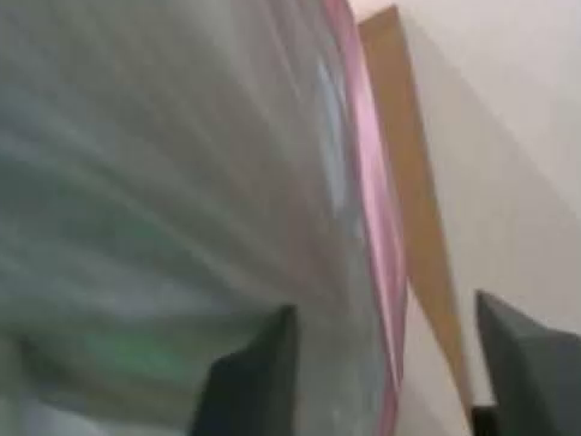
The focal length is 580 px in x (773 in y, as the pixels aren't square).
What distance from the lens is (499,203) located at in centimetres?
64.6

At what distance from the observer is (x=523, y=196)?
63.2 cm

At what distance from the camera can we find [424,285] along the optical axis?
0.616 m

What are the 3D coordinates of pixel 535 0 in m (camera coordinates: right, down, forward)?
(0.247, -0.163, 0.580)

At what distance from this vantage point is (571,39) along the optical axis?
57.2 cm

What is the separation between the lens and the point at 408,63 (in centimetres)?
64.7

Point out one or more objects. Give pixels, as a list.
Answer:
- bag (70, 154)

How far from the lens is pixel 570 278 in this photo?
63.0 centimetres

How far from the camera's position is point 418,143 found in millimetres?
643

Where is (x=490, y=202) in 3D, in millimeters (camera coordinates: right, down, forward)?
(228, -13, 650)

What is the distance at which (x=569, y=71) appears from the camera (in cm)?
58.1
